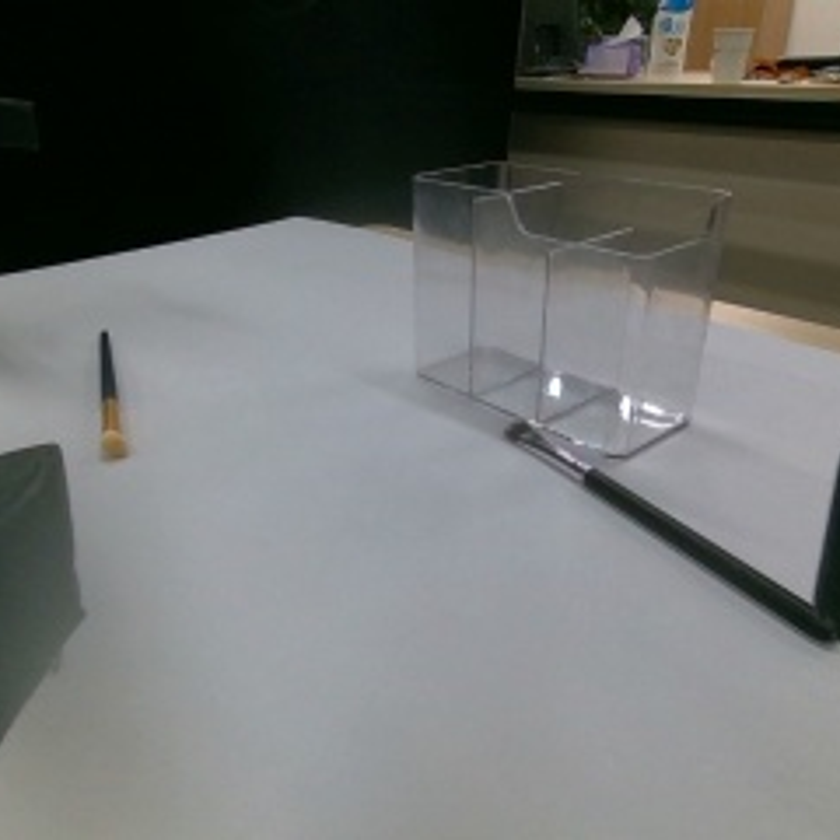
Input: Tell me how wide the organizer is. (Unit: centimeters) Leave out the unit.
Output: 12.9
